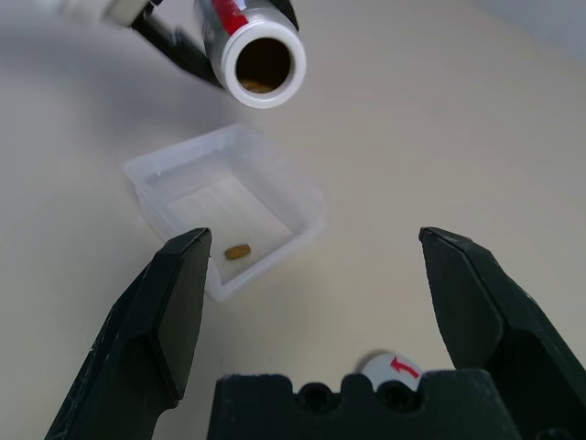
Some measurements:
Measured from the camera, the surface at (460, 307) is 9.6 centimeters away.
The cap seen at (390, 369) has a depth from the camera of 21.9 centimeters.
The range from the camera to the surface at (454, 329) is 9.8 centimeters.
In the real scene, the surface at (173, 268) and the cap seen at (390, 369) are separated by 17.6 centimeters, point to point.
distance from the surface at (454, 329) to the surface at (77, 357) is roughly 19.4 centimeters
